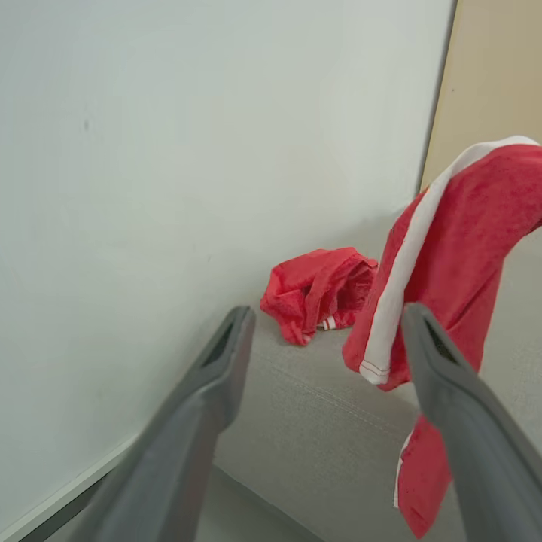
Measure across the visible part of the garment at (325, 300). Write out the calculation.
Real size ≈ 12.1 cm
Edges: (305, 254), (337, 328)
Size in the image = sqrt((337 - 305)^2 + (328 - 254)^2) = 81 px
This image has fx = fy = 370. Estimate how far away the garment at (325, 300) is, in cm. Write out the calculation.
Depth = focal length * real size / size in the image = 370 * 12.1 / 81 = 55.3 cm
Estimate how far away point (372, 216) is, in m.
1.33
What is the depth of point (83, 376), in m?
0.56
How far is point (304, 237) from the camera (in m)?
0.98
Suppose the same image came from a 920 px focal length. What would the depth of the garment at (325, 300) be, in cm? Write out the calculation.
Depth = focal length * real size / size in the image = 920 * 12.1 / 81 = 137.4 cm
